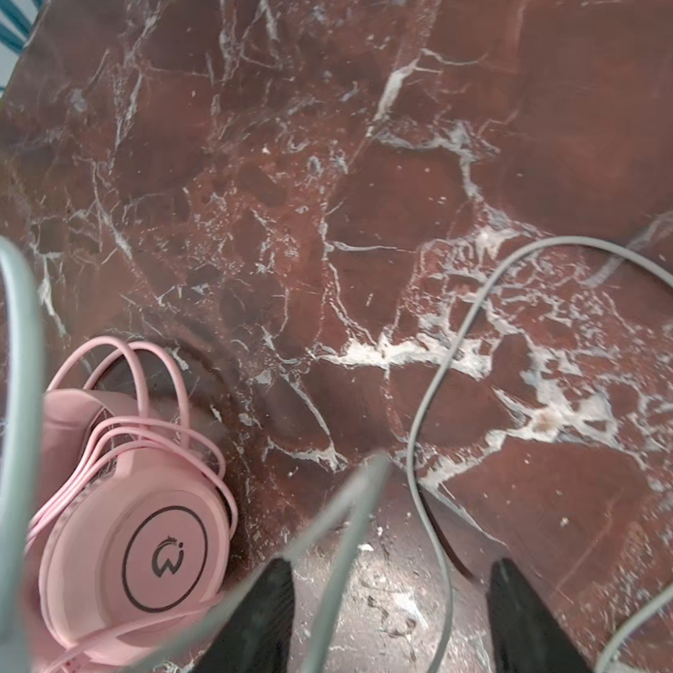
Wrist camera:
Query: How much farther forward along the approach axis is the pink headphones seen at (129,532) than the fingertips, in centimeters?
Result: 9.8 centimeters
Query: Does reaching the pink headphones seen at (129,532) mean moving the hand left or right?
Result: left
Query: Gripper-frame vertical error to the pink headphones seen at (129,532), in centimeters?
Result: down: 10.2 centimeters
